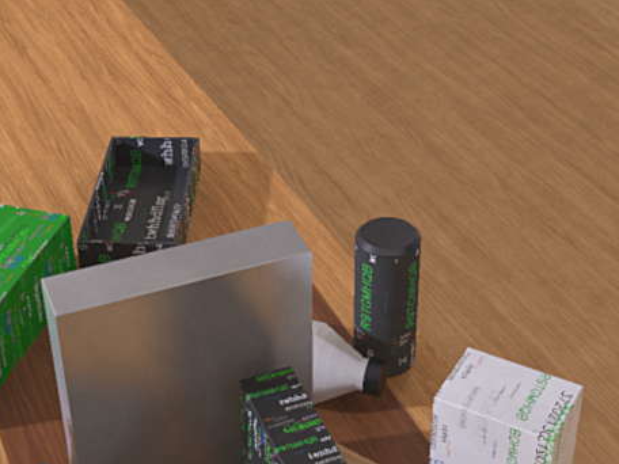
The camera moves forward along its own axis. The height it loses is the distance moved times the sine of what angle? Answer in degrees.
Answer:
about 35°
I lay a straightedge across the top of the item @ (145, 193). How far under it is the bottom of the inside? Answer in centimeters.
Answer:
about 3.5 cm
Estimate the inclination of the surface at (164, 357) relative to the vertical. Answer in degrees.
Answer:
about 0°
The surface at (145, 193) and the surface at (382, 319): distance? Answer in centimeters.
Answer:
about 36.7 cm
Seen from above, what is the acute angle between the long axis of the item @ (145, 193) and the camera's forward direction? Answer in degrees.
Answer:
about 2°
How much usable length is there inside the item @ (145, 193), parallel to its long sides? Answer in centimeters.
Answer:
about 18.2 cm
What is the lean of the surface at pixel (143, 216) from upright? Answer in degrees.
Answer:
about 90°
